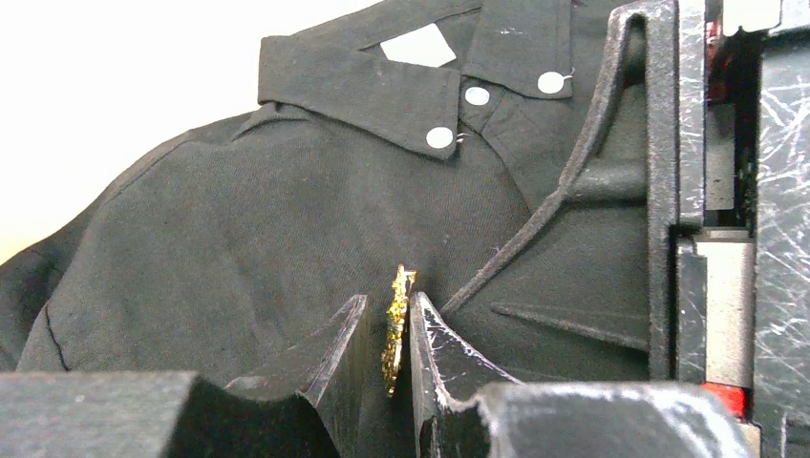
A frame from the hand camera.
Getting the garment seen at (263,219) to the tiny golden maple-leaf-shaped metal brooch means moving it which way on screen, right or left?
right

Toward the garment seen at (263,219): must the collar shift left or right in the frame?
left

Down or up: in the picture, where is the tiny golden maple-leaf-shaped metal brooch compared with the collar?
down

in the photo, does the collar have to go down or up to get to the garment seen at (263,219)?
down

